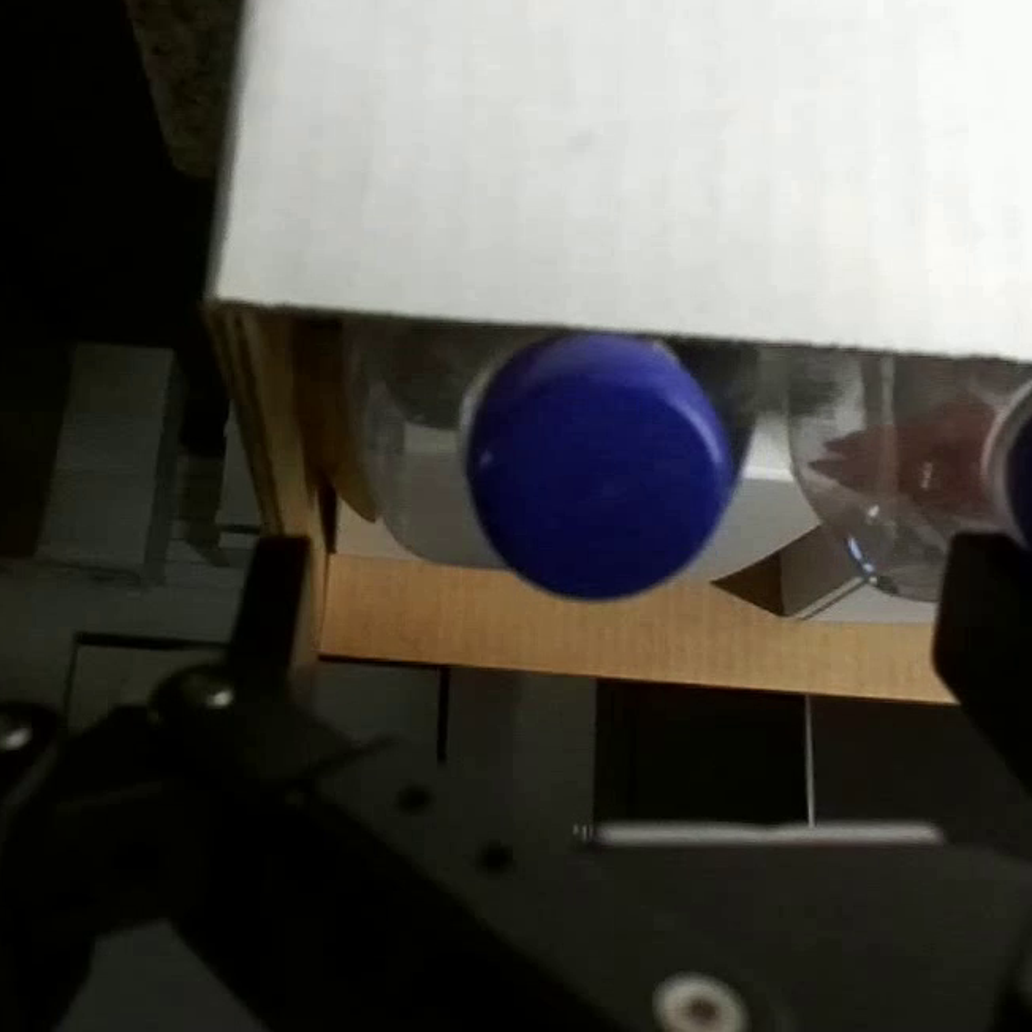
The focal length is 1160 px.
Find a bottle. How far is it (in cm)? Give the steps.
Position in the image: (548, 440)
Edges: (535, 583), (552, 332)
Size in pixels = sqrt((552 - 535)^2 + (583 - 332)^2) = 252 px
Actual size ≈ 3.1 cm
Distance from the camera = focal length * actual size / size in pixels = 1160 * 3.1 / 252 = 14.3 cm
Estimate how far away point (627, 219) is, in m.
0.147
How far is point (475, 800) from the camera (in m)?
0.091
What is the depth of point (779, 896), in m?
0.090
